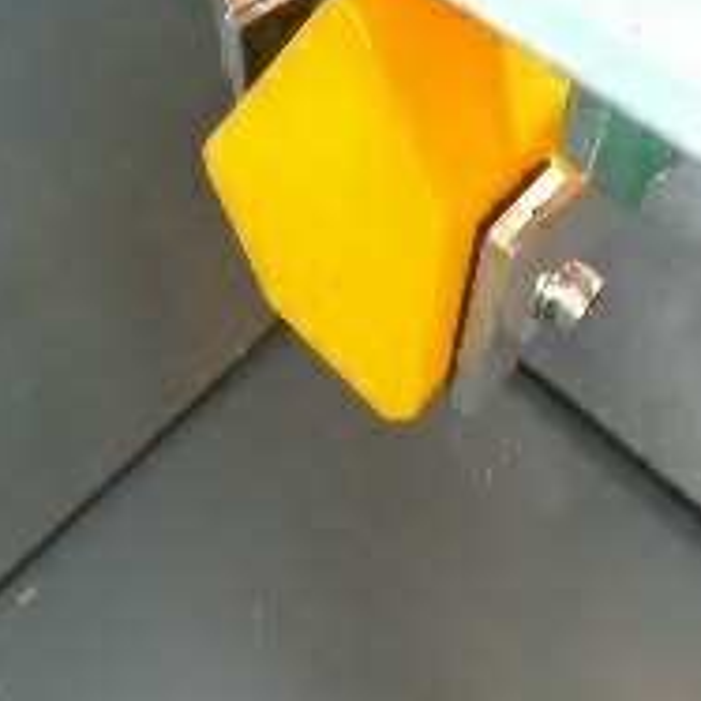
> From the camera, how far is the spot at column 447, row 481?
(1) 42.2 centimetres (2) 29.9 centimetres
2
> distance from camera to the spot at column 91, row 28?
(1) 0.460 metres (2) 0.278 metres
2
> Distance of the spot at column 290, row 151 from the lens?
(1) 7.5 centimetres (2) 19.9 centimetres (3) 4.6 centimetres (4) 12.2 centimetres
4
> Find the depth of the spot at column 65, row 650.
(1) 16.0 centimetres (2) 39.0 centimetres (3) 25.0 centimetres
3
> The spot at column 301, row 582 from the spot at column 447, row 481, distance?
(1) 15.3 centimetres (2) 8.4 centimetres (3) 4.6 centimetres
2
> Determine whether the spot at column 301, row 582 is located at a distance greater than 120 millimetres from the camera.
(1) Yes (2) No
1
